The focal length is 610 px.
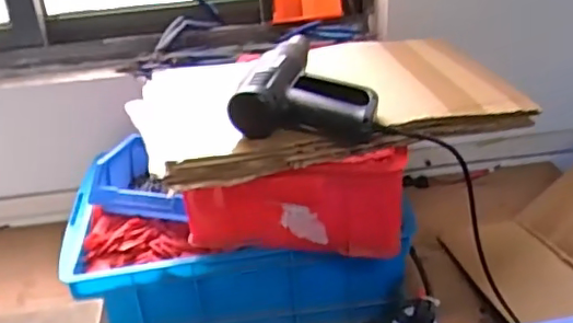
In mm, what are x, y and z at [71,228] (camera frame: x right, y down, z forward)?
(-334, 104, 938)

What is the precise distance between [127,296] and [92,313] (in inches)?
7.82

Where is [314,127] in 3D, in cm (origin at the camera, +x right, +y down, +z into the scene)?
(3.4, -4.1, 73.7)

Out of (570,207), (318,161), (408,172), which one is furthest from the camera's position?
(408,172)

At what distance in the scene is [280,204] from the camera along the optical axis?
80.8 centimetres

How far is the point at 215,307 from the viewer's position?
0.905 m

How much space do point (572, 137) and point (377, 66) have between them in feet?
1.984

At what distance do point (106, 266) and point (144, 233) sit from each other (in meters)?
0.073

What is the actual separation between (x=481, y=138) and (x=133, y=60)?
74.3 centimetres

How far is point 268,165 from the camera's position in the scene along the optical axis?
2.409 feet

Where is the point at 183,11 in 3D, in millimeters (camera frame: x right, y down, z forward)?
(-207, -299, 1208)

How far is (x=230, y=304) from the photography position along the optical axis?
35.78 inches

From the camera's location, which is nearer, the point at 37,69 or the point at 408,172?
the point at 37,69

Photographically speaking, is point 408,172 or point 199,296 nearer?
point 199,296

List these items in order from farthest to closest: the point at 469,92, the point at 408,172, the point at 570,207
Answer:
the point at 408,172, the point at 570,207, the point at 469,92

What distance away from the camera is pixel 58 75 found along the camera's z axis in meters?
1.202

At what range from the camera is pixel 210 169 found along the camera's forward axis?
0.701 m

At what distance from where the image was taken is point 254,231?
84.7 cm

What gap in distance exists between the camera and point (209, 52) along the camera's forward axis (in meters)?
1.179

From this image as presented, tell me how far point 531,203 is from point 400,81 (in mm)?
502

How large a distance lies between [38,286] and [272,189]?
22.59 inches

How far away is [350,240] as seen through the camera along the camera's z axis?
811mm
